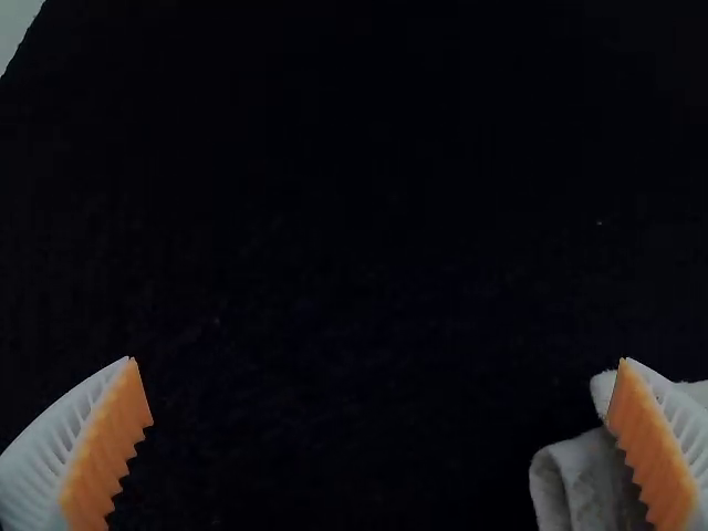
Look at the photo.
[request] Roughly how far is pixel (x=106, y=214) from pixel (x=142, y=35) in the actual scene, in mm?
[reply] About 133mm.
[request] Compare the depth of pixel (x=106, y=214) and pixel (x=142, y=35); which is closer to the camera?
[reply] Pixel (x=106, y=214).
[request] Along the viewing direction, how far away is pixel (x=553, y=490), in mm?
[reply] About 194mm.
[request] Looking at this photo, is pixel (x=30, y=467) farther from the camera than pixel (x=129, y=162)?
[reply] No.
